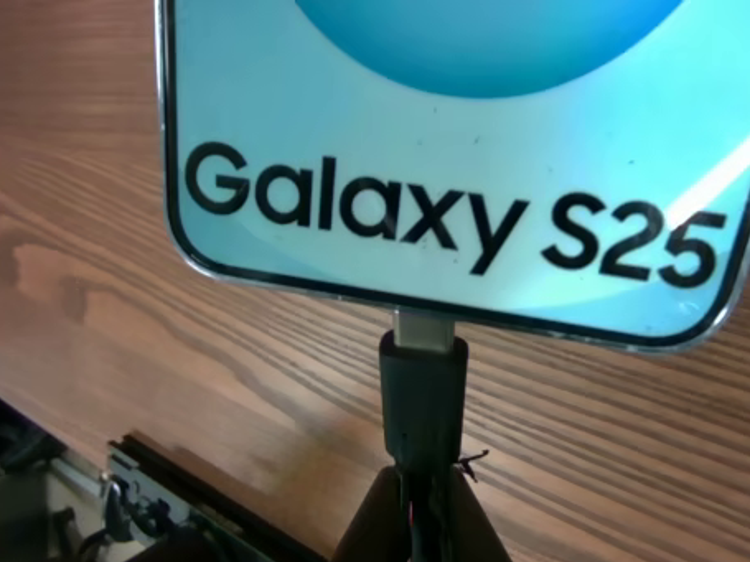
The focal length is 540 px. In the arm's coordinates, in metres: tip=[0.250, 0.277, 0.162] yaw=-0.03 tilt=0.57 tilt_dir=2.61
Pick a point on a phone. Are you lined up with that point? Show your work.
Phone: at (487, 162)
Spot straight below the gripper: (609, 319)
Error right in the image ~ 0.019 m (measured in the arm's xy plane; from this camera angle, the point appears left of the landing spot)
Error up in the image ~ 0.055 m
Image right, in the arm's axes = (cos(yaw), sin(yaw)) = (cos(-0.03), sin(-0.03)) = (1.000, -0.030)
Image up, in the arm's axes = (-sin(yaw), cos(yaw)) = (0.030, 1.000)
Move = error right * image right + error up * image up = 0.019 * (1.000, -0.030) + 0.055 * (0.030, 1.000) = (0.021, 0.054) m
New position = tip + move = (0.250, 0.277) + (0.021, 0.054) = (0.271, 0.331) m
Distance to move = sqrt(0.021**2 + 0.054**2) = 0.058 m
Lined up (within 0.02 m)? 0.058 >= 0.02, so no
